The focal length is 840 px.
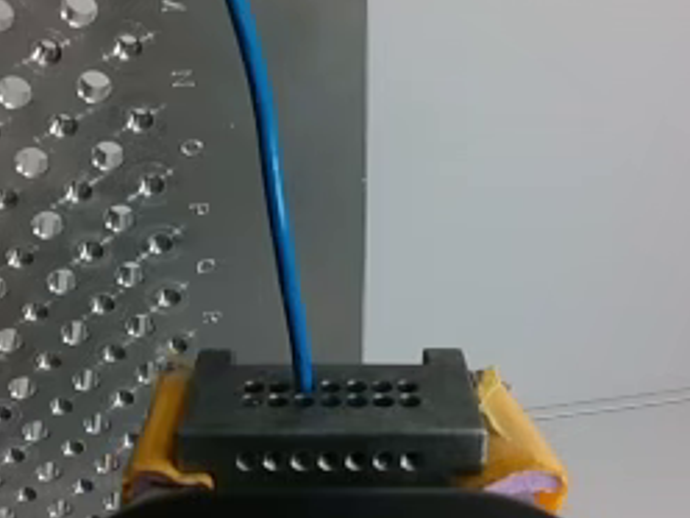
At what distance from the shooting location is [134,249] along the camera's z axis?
0.25 m

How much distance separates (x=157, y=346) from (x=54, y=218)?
0.181ft

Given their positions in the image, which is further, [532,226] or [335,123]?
[532,226]

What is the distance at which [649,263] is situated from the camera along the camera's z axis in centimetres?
98.5

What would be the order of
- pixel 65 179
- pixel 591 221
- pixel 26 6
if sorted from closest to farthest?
pixel 26 6 → pixel 65 179 → pixel 591 221

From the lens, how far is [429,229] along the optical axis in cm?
90.0

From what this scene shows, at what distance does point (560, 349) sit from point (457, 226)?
246 mm

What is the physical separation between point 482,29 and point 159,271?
0.60 meters

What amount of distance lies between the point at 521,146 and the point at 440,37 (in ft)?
0.49

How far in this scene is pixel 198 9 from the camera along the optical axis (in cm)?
21.1

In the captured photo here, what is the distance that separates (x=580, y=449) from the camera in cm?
121.8

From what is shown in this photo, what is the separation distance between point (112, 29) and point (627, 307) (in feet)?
2.98

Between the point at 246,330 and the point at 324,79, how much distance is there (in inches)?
3.43

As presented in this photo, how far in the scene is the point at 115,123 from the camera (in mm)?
223

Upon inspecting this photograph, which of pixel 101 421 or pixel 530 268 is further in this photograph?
pixel 530 268

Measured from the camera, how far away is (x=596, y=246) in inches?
37.67

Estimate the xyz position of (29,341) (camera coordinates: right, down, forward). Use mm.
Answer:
(-98, 25, 257)

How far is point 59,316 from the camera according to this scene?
9.97 inches

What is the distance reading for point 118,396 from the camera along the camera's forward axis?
27.8 cm

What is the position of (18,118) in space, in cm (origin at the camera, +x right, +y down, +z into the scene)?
(-8.5, -3.7, 21.7)

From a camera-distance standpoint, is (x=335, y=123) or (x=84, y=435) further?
(x=84, y=435)

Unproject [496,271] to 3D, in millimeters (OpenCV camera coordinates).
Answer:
(171, 14, 950)

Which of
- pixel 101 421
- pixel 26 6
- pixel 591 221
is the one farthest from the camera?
pixel 591 221
